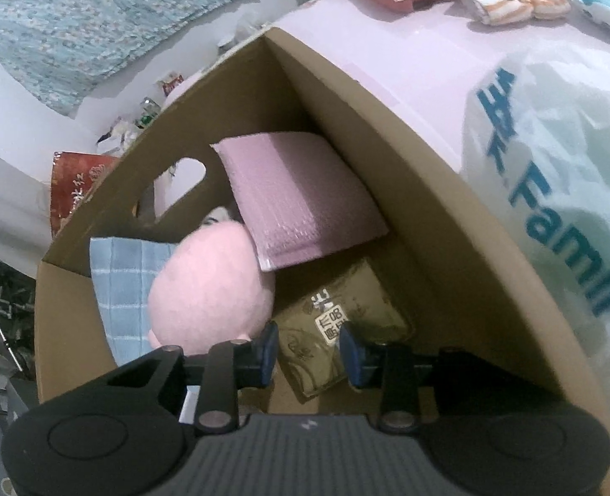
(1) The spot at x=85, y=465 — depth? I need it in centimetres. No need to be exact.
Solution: 4 centimetres
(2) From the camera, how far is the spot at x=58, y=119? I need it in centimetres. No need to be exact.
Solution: 113 centimetres
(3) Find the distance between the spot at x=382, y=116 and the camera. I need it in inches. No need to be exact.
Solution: 4 inches
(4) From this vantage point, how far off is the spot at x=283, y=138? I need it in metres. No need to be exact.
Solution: 0.21 metres
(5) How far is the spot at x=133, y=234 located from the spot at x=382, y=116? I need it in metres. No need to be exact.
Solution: 0.23 metres
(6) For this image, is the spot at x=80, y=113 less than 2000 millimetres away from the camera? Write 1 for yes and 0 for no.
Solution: 1
